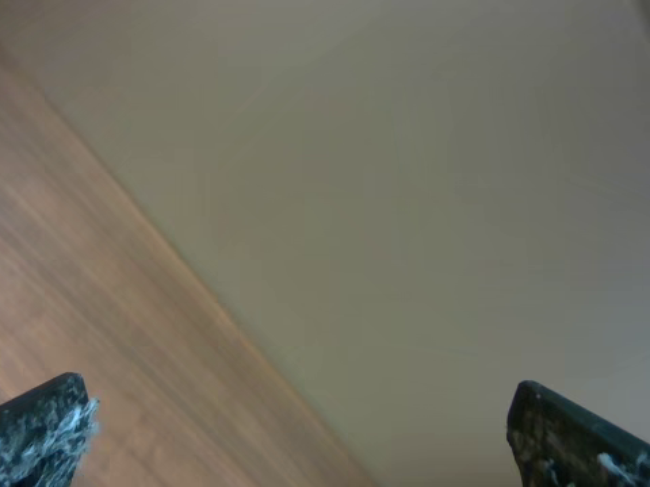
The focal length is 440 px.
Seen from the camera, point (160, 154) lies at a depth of 69.3 centimeters.
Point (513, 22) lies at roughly 58.8 centimeters from the camera.
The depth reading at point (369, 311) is 75.9 centimeters.
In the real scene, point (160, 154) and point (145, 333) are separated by 28.7 centimeters, point to point.
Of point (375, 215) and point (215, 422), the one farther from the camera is point (375, 215).
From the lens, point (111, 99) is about 66.7 centimeters away.
